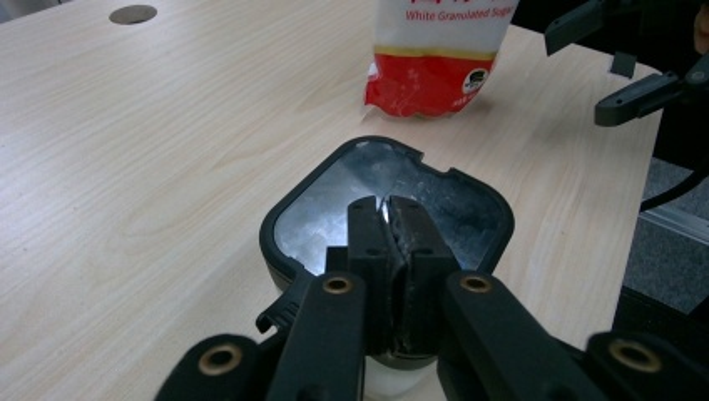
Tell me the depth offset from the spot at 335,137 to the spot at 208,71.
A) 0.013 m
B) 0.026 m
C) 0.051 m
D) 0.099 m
C) 0.051 m

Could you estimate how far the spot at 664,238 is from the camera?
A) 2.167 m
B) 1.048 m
B) 1.048 m

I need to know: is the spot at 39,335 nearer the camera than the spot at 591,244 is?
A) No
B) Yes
B) Yes

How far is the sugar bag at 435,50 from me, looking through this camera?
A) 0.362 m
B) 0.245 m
B) 0.245 m

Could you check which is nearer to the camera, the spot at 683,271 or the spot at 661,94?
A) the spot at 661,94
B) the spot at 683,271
A) the spot at 661,94

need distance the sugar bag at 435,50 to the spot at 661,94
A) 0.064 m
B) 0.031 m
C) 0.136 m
C) 0.136 m

